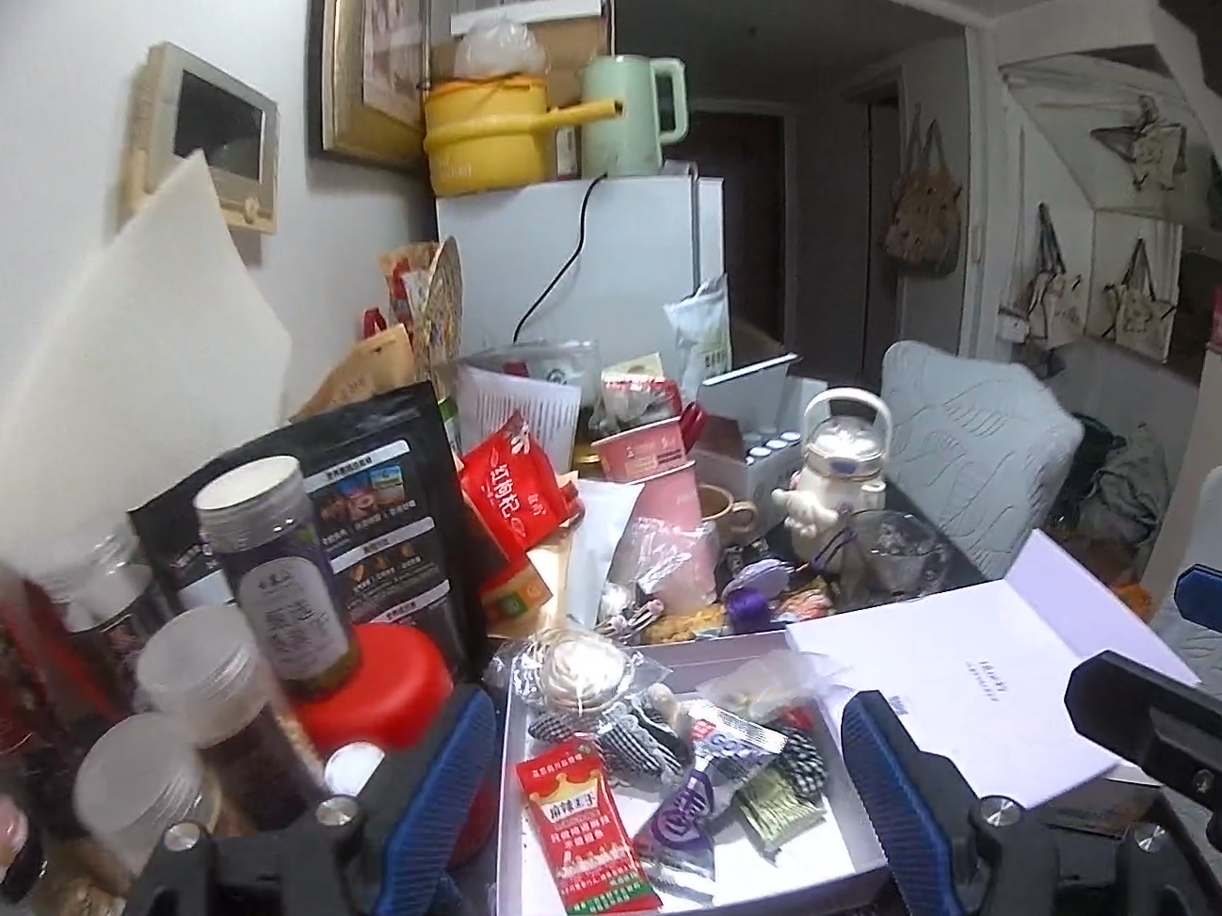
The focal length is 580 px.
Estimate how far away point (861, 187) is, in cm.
265.6
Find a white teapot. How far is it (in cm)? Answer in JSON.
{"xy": [840, 479], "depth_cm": 56.0}
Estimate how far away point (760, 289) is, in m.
3.62
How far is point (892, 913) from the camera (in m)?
0.29
